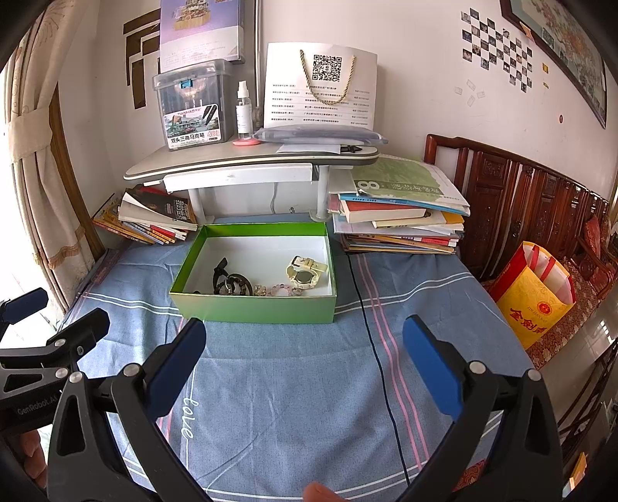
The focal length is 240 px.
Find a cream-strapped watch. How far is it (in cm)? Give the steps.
Position in the image: (303, 272)
Endpoints: (287, 267), (319, 279)
Size in the image = √((319 - 287)² + (279 - 267)²) = 34 px
Actual size ≈ 6.5 cm
Depth = focal length × actual size / size in the image = 240 × 6.5 / 34 = 45.9 cm
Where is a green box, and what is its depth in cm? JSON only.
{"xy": [258, 251], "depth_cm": 53.2}
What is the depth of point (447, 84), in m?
0.48
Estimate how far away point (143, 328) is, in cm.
35.8
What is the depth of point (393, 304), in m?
0.42
